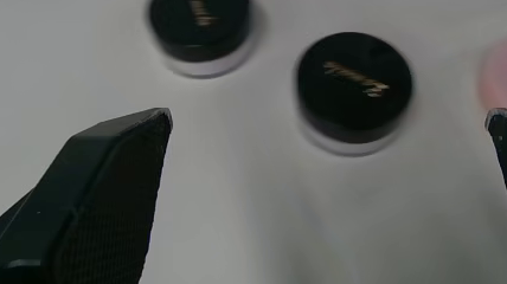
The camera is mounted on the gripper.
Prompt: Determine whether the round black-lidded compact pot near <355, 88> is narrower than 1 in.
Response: No

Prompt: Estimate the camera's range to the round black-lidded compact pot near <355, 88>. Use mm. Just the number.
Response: 196

